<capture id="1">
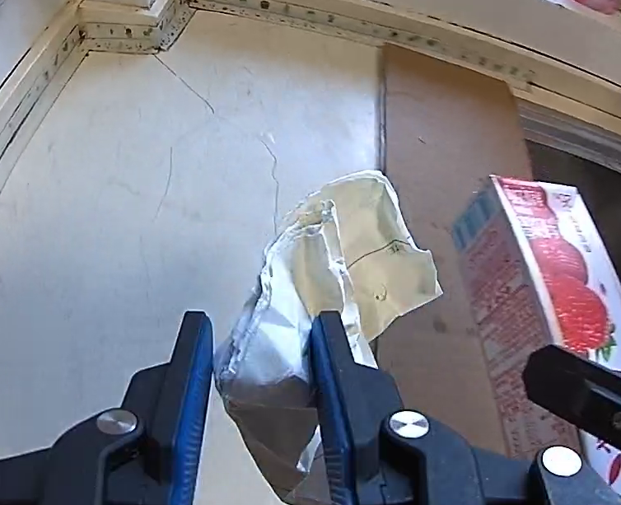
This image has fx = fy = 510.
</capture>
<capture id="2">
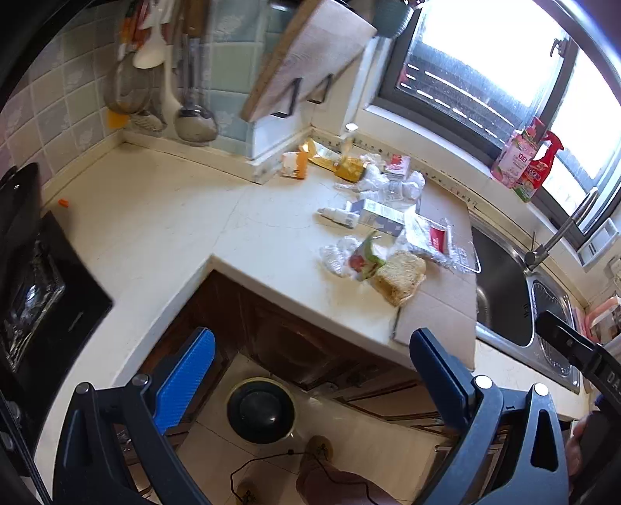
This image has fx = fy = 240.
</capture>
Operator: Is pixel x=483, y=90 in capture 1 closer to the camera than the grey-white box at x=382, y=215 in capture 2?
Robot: no
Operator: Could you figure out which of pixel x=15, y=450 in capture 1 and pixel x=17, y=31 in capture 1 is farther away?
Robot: pixel x=17, y=31 in capture 1
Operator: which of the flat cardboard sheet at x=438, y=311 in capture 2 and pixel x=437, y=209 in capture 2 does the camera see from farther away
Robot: pixel x=437, y=209 in capture 2
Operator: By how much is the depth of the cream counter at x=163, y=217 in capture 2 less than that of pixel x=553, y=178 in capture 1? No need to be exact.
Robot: 22cm
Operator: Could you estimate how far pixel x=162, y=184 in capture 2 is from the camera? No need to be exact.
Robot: 41cm
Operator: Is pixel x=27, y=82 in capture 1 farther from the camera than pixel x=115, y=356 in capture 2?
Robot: yes
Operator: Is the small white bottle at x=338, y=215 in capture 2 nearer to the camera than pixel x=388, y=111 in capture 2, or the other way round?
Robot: the small white bottle at x=338, y=215 in capture 2
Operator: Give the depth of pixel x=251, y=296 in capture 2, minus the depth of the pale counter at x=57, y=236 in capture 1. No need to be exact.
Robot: 6cm
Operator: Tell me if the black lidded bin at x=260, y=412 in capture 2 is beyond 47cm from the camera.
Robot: yes
